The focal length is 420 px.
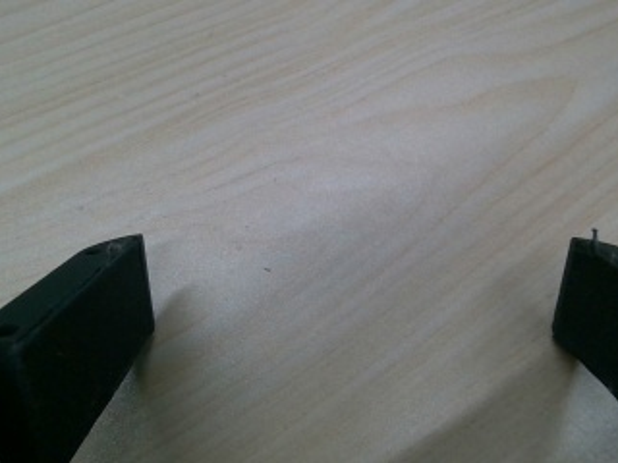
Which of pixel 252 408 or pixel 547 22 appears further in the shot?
pixel 547 22

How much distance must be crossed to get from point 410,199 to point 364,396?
5.2cm

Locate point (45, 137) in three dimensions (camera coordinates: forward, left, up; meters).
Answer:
(0.126, 0.079, 0.028)

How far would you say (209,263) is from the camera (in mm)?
106

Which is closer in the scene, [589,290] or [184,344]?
[589,290]

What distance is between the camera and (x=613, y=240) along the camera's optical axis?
0.349 feet

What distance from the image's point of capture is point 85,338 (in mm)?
67

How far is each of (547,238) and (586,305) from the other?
32 millimetres

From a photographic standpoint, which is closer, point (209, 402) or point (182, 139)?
point (209, 402)

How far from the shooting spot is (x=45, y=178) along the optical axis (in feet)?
0.39

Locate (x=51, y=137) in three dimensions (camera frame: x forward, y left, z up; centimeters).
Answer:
(12.6, 7.7, 2.8)

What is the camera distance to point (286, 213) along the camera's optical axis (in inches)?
4.41

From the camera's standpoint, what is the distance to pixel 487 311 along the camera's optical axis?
9.9cm

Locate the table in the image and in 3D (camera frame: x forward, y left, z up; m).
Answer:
(311, 116), at (0.126, -0.001, 0.035)

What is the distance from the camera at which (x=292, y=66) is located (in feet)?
0.45

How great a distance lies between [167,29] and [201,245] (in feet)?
0.28

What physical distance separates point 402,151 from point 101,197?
8.5cm

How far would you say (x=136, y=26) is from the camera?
0.482ft
